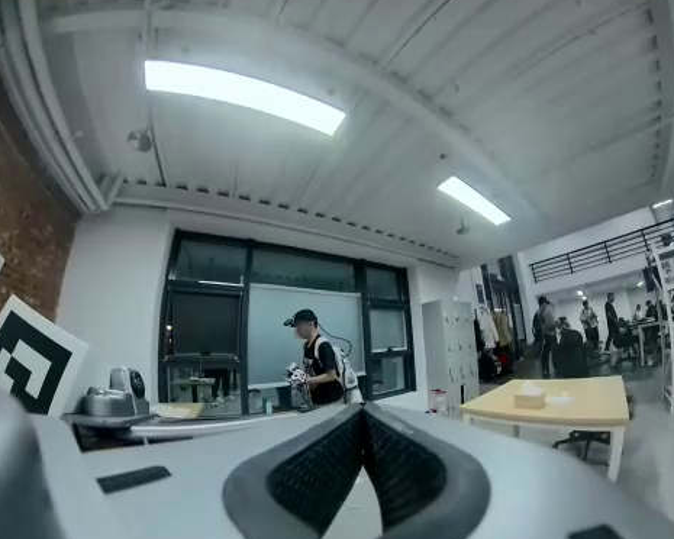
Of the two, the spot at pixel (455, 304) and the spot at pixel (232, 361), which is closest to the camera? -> spot at pixel (232, 361)
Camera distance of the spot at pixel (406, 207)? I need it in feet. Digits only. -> 8.4
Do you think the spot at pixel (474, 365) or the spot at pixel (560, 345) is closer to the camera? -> spot at pixel (560, 345)
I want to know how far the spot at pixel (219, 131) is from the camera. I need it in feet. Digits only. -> 5.1
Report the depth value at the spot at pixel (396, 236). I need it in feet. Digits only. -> 10.8
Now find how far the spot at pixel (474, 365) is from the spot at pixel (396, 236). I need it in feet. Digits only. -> 8.0
